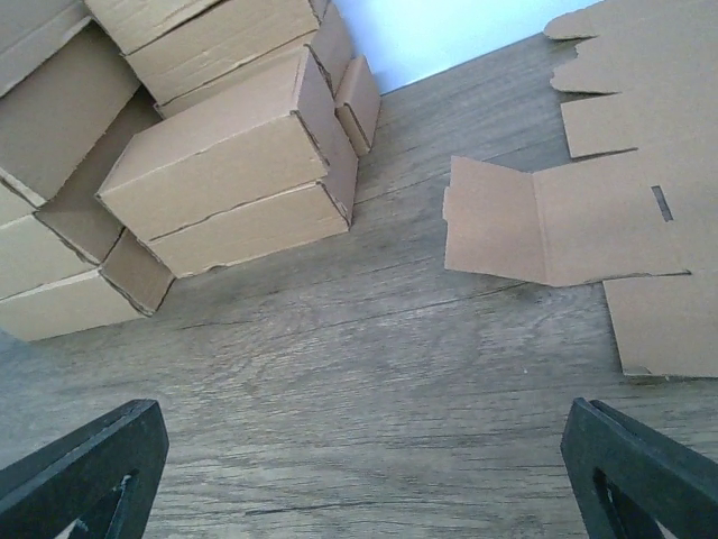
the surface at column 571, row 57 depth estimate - 15 inches
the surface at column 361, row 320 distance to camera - 11 inches
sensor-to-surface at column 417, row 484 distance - 8 inches
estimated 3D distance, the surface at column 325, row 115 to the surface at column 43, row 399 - 14 inches
